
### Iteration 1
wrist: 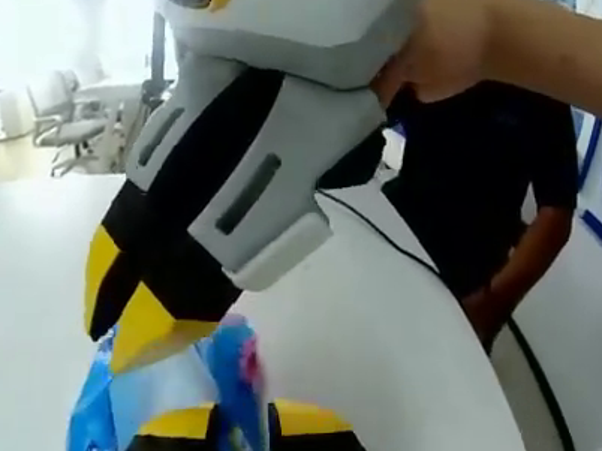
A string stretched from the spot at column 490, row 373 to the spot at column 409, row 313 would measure 0.097 m.

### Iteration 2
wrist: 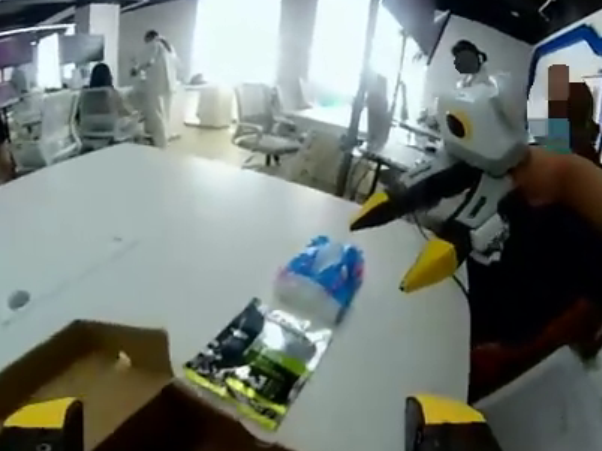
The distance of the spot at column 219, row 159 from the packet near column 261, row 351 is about 3.246 m.
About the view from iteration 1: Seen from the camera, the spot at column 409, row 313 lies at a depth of 0.268 m.
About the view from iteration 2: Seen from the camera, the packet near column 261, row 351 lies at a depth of 0.344 m.
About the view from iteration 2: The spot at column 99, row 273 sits 0.403 m from the camera.
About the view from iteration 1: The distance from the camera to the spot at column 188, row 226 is 0.096 m.
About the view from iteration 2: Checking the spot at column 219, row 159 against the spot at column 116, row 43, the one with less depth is the spot at column 219, row 159.
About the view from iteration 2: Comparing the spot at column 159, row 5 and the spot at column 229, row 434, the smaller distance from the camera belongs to the spot at column 229, row 434.
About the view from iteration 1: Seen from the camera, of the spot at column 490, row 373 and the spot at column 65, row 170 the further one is the spot at column 65, row 170.
